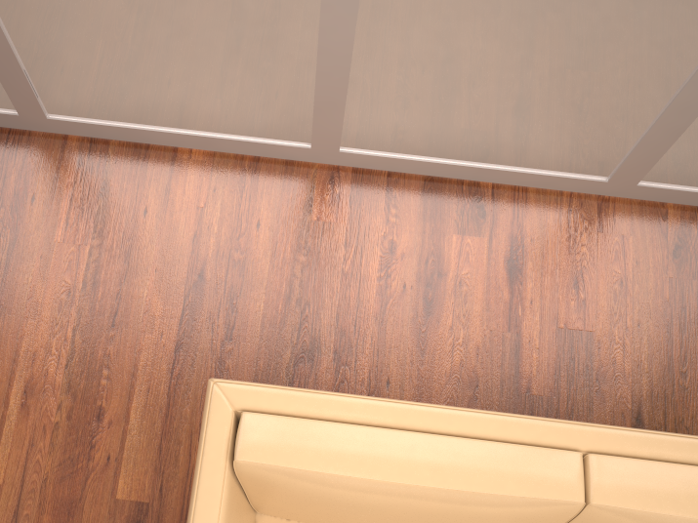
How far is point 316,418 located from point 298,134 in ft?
4.04

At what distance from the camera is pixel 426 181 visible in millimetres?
3124

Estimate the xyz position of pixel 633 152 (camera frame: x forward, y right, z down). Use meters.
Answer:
(2.84, 0.90, -0.34)

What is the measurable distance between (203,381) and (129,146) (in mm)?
910

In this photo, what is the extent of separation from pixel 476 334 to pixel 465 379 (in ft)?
0.53

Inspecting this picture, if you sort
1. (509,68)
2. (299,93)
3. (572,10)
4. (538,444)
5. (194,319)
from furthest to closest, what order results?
(194,319)
(299,93)
(509,68)
(572,10)
(538,444)

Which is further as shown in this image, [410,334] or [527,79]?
[410,334]

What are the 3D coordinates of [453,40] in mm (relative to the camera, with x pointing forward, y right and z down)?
(2391, 278, -591)

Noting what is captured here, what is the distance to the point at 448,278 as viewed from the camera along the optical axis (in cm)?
300

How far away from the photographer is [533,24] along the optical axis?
90.7 inches

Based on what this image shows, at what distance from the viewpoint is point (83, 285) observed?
2.89 meters

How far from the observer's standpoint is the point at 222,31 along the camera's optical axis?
244 cm

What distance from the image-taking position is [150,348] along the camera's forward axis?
2.83 m

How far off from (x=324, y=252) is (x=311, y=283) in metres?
0.12

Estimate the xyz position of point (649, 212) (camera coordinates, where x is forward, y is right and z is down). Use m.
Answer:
(3.14, 1.06, -0.17)

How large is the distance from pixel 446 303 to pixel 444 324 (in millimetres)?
74

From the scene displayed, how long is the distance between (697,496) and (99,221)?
6.74 feet

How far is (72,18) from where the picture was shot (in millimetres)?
2435

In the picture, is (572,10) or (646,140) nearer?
(572,10)

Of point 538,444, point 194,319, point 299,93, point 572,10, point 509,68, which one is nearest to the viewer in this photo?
point 538,444

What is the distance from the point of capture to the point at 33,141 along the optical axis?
3.07 metres

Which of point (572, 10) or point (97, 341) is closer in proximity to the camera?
point (572, 10)

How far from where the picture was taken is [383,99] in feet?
8.81
